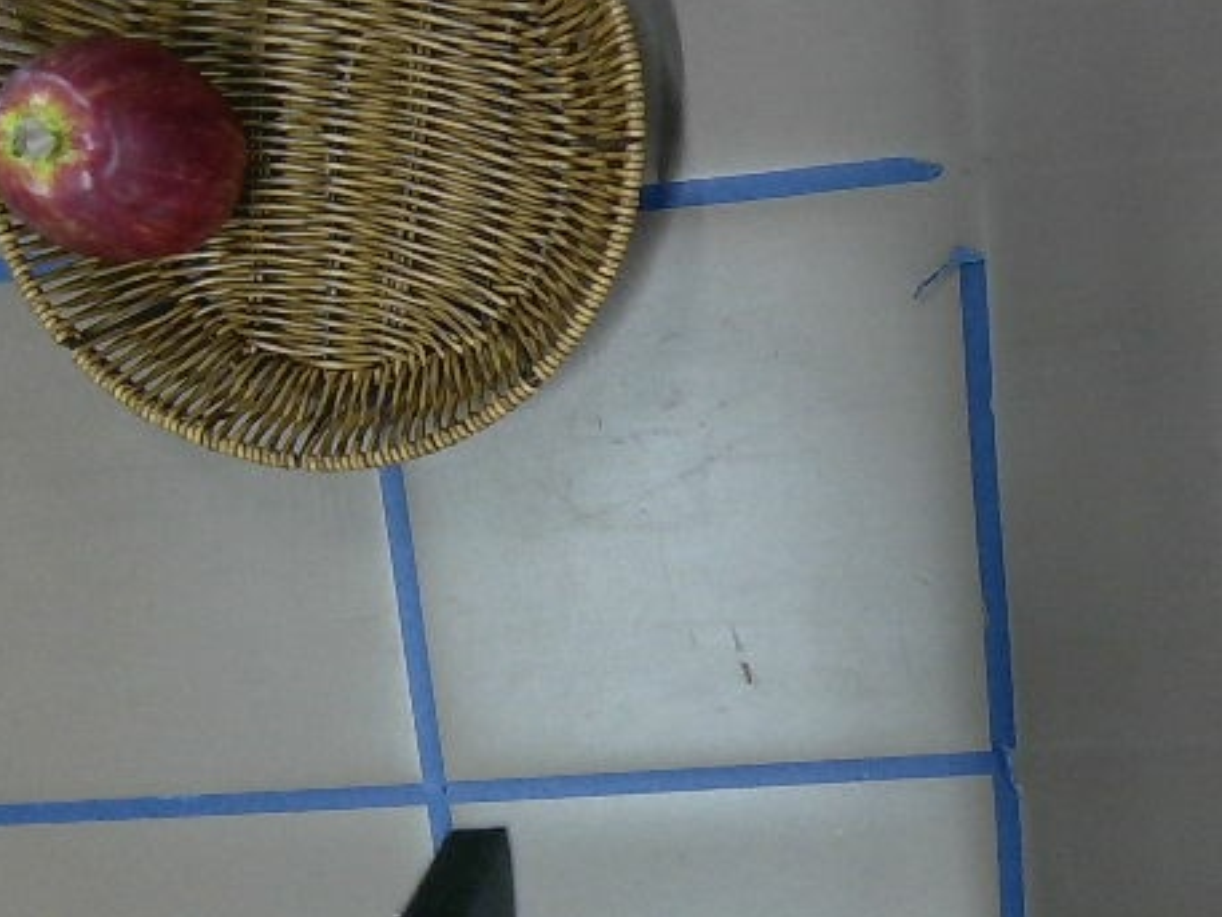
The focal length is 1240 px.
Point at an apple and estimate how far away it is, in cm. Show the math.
Position in the image: (110, 148)
Edges: (39, 229), (196, 72)
Size in the image = √((196 − 39)² + (229 − 72)²) = 222 px
True size ≈ 7.6 cm
Depth = focal length × true size ÷ size in the image = 1240 × 7.6 ÷ 222 = 42.5 cm
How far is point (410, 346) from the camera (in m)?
0.483
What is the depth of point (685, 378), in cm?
48.4
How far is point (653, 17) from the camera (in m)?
0.464
